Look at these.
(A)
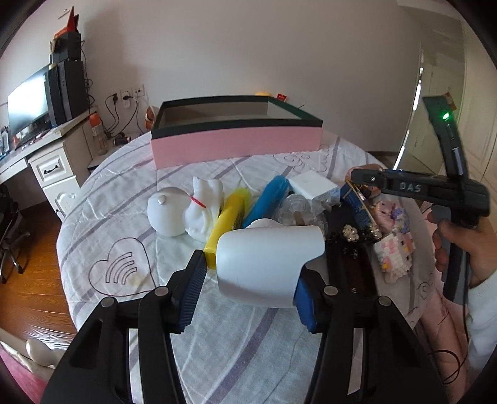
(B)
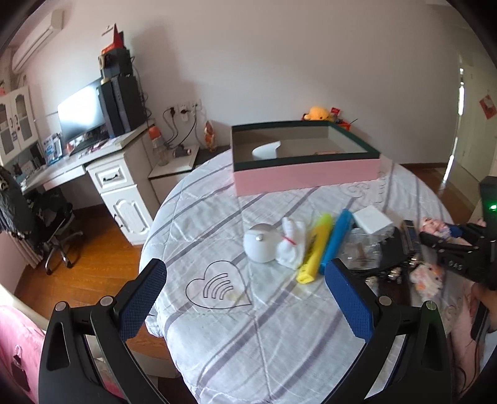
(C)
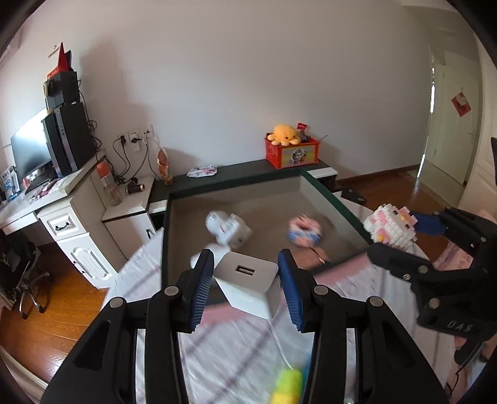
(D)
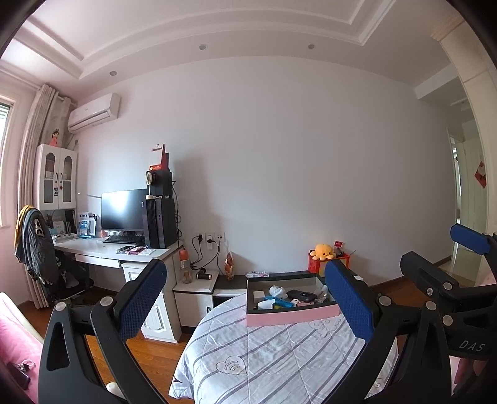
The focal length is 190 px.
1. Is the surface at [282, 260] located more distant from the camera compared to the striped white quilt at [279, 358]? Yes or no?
Yes.
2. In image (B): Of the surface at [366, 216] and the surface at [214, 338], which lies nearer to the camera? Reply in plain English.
The surface at [214, 338].
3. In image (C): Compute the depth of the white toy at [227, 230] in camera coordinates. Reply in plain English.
Looks like 10.5 inches.
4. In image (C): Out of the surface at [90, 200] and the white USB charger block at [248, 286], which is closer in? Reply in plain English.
The white USB charger block at [248, 286] sits closer.
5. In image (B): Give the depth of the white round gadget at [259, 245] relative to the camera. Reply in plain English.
I'd estimate 7.4 inches.
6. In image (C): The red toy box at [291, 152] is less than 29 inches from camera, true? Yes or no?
No.
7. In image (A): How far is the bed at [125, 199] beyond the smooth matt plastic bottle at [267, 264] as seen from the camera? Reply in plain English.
4.2 inches farther.
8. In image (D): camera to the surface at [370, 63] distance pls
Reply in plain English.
Its depth is about 54.2 inches.
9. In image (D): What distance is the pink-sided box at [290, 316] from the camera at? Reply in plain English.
18.3 inches or so.
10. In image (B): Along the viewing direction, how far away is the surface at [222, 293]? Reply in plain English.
Around 7.1 inches.
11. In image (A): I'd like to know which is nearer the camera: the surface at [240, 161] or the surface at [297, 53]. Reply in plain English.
The surface at [240, 161] is closer to the camera.
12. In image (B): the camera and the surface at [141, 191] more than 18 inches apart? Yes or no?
Yes.
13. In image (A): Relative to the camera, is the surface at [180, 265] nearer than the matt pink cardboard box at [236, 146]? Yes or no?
Yes.
